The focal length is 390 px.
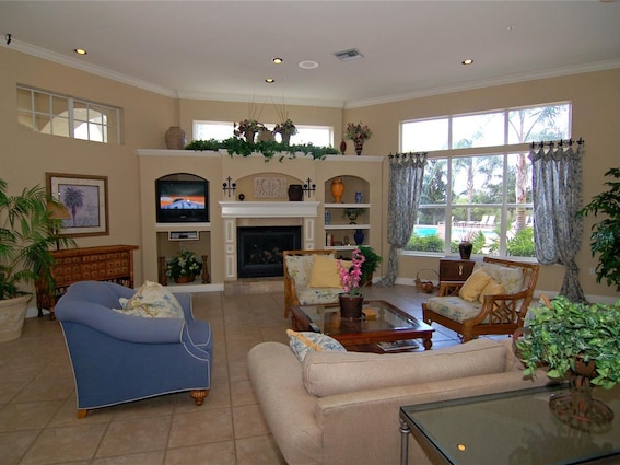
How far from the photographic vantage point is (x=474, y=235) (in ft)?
21.9

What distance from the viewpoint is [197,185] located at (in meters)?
6.68

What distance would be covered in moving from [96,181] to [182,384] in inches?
168

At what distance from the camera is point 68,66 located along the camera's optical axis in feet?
17.8

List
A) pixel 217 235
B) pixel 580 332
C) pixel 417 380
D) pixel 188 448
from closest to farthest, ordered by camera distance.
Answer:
pixel 580 332
pixel 417 380
pixel 188 448
pixel 217 235

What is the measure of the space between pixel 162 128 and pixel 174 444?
569 cm

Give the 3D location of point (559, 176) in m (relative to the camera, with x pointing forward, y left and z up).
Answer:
(5.75, -3.70, 0.83)

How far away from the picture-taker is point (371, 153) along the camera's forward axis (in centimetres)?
743

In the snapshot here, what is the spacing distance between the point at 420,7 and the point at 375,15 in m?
0.47

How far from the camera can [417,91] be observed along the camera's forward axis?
270 inches

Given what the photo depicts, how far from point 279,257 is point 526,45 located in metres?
4.87

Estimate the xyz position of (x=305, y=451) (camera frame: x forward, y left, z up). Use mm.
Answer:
(1489, 17, -845)

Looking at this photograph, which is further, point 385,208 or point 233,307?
point 385,208

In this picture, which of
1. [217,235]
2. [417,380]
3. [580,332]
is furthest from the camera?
[217,235]

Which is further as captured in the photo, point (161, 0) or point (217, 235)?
point (217, 235)

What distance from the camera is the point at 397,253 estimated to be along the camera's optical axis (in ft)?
23.7

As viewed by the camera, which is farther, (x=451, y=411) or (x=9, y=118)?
(x=9, y=118)

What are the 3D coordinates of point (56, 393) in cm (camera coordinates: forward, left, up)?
(302, 200, -127)

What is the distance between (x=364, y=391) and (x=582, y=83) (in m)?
6.28

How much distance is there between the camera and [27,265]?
4.65 meters

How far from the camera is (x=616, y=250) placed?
4.90 metres

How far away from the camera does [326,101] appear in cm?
743

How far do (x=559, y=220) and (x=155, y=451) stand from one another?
5974mm
